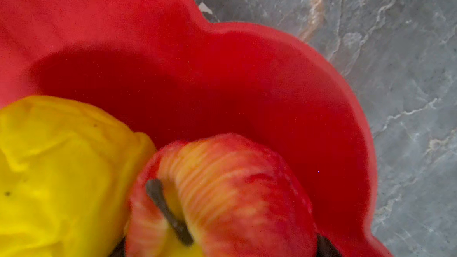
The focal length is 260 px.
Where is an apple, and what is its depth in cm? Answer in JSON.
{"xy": [223, 238], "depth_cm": 7.0}
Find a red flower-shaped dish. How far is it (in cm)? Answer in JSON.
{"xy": [67, 17], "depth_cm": 10.1}
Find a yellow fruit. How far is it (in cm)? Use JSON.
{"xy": [26, 192], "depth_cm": 7.9}
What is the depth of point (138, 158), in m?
0.095
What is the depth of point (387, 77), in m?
0.142
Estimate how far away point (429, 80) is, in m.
0.143
